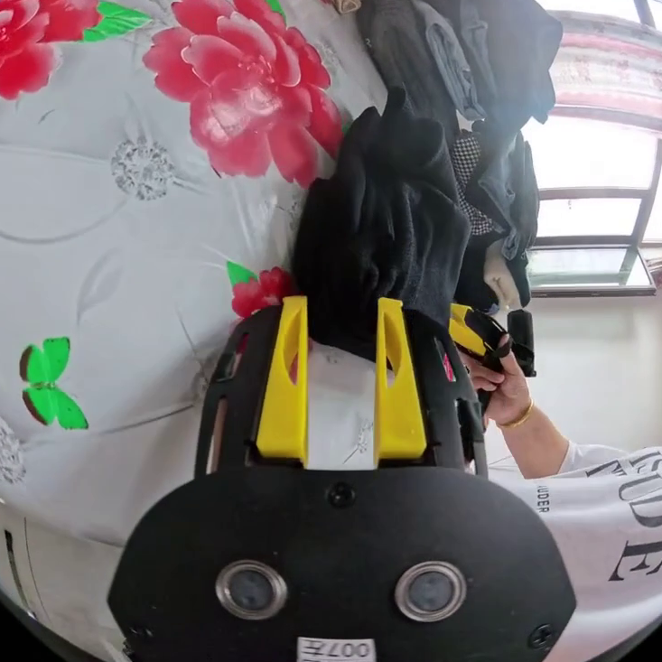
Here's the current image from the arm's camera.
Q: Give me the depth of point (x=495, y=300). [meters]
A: Approximately 0.850 m.
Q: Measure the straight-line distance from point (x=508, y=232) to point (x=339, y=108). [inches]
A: Approximately 24.6 in.
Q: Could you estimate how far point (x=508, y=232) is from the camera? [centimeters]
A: Approximately 58.3 cm.
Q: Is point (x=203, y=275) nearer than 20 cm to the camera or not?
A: Yes.
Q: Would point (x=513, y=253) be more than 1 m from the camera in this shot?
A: No.
